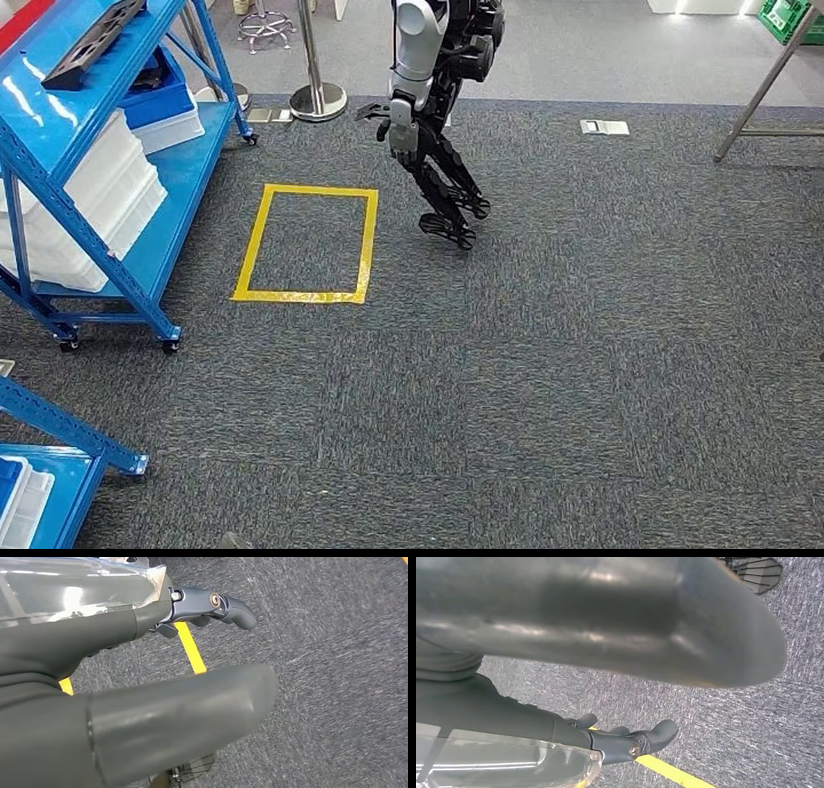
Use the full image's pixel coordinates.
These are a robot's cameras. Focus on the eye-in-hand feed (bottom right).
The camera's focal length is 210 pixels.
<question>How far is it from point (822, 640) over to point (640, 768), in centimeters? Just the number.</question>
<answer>45.5</answer>
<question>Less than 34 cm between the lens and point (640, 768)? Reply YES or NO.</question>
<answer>NO.</answer>
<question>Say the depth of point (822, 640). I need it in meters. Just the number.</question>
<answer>0.350</answer>
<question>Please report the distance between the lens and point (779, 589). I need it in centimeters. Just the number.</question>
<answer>38.8</answer>
